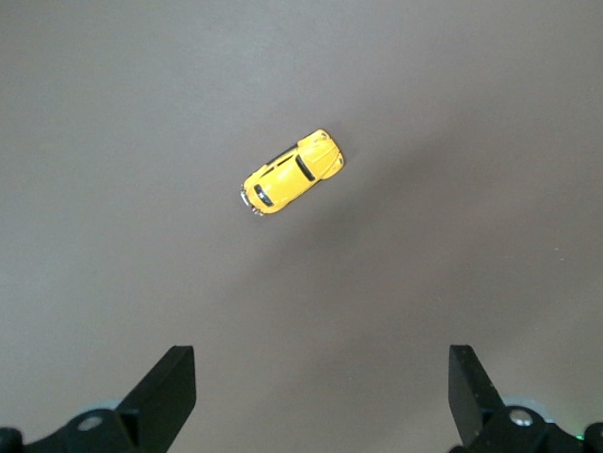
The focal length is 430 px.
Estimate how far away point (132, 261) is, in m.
0.462
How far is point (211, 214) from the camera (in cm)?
45.9
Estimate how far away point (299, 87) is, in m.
0.438
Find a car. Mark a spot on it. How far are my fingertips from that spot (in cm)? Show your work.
Where the fingertips would meet: pixel (323, 353), depth ≈ 16.4 cm
Car: pixel (292, 173), depth ≈ 42.8 cm
Ahead = object depth − fingertip depth = 42.8 − 16.4 = 26.4 cm
Right of the fingertips ≈ -4.6 cm
Down from the fingertips ≈ -7.9 cm
Straight-line distance = √(ahead² + right² + down²) = √(26.4² + (-4.6)² + (-7.9)²) = 27.9 cm
